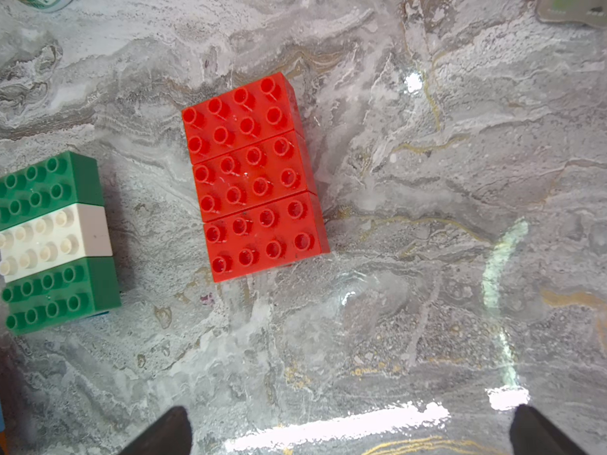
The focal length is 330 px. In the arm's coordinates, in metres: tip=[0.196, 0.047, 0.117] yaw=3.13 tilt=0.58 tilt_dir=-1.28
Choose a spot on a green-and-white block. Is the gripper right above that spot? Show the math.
Green-and-white block: pixel (54, 242)
Where the gripper would land: (384, 343)
Offset right in the image ≈ -0.199 m
Offset up in the image ≈ 0.057 m
Image right, in the arm's axes = (cos(yaw), sin(yaw)) = (cos(3.13), sin(3.13)) = (-1.000, 0.012)
Image up, in the arm's axes = (-sin(yaw), cos(yaw)) = (-0.012, -1.000)
Move = offset right × image right + offset up × image up = -0.199 × (-1.000, 0.012) + 0.057 × (-0.012, -1.000) = (0.198, -0.059) m
Goal = tip + move = (0.196, 0.047) + (0.198, -0.059) = (0.394, -0.012) m
Distance to move = √(0.198² + (-0.059)²) = 0.207 m
Lined up (within 0.02 m)? 0.207 ≥ 0.02, so no
